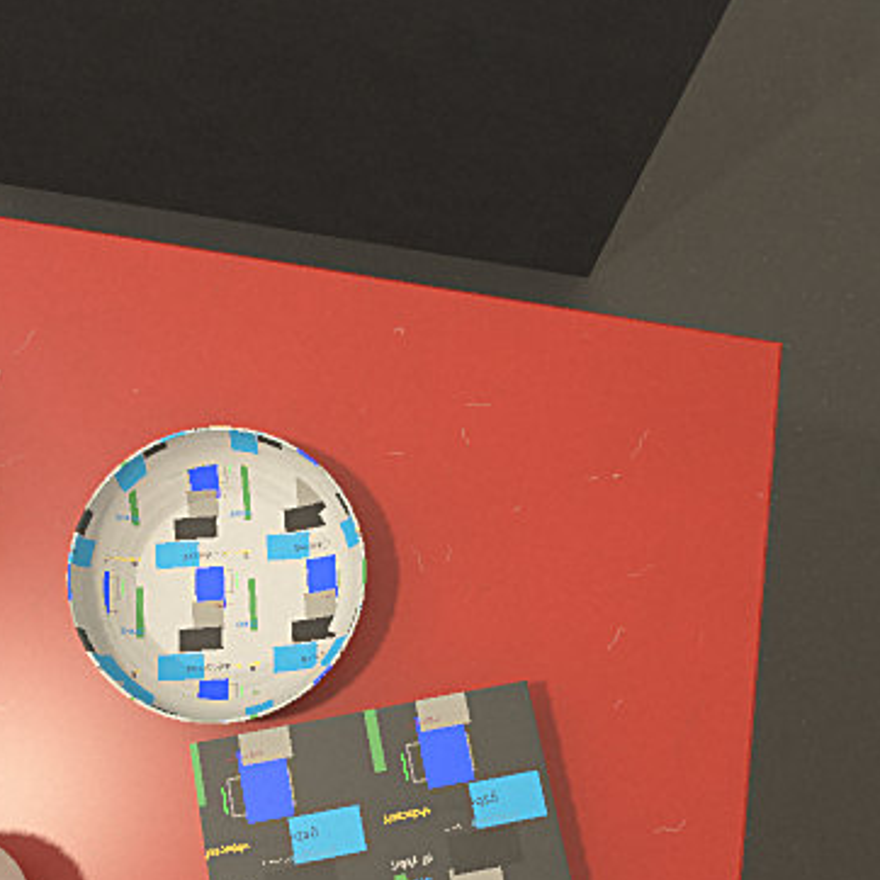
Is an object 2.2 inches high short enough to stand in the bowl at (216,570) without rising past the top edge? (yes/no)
no
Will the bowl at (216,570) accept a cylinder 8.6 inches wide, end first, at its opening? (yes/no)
no
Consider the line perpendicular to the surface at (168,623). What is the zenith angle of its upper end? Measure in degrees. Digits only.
0
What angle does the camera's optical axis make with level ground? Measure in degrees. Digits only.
74
